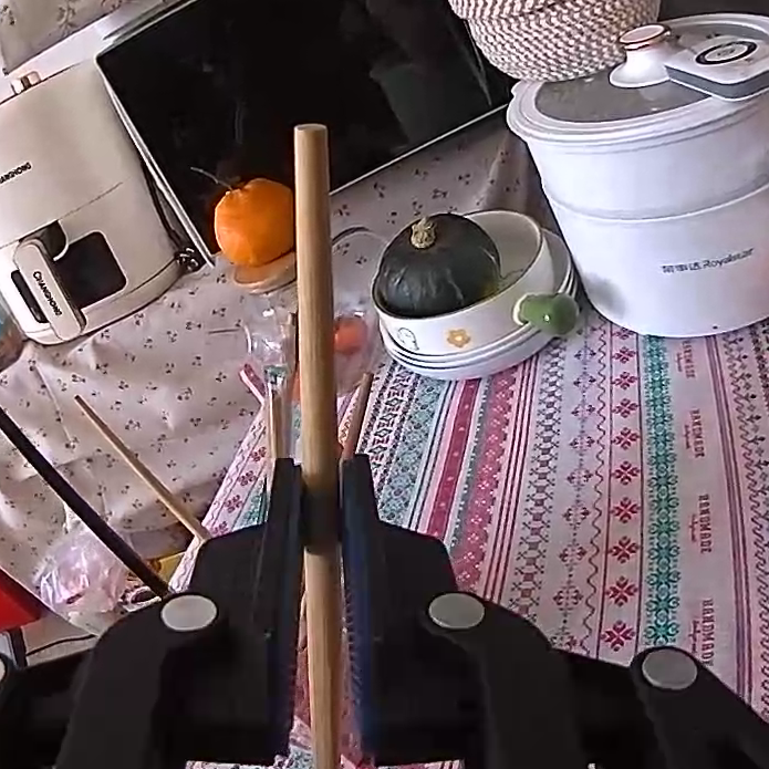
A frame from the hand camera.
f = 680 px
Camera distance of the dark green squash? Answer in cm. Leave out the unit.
51.9
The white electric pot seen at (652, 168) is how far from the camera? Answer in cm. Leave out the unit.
37.2
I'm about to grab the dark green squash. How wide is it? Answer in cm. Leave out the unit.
9.9
